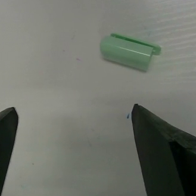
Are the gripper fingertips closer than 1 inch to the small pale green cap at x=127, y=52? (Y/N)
N

